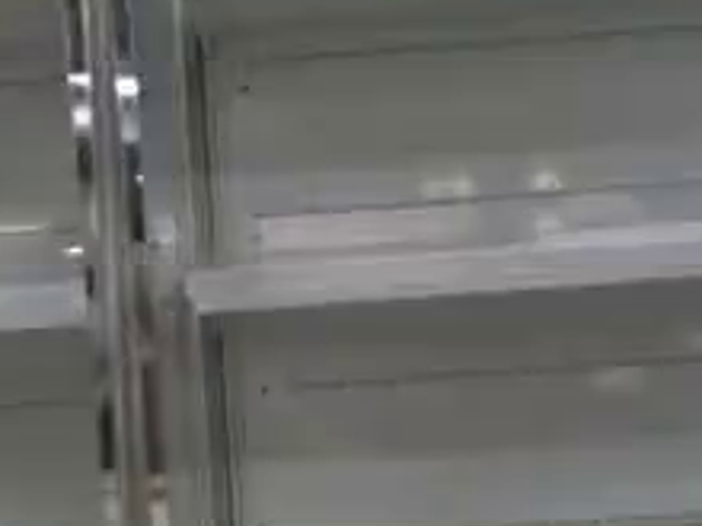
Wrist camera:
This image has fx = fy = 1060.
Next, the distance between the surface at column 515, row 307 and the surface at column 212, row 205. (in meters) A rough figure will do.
Looks like 0.42 m.
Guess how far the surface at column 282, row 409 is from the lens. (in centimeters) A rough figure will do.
Roughly 137 cm.
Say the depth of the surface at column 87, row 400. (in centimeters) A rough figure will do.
Approximately 136 cm.
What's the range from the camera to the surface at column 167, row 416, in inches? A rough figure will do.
It's about 36 in away.
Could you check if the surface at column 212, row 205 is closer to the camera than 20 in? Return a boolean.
False
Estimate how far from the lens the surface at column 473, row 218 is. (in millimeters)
Depth: 1412 mm.
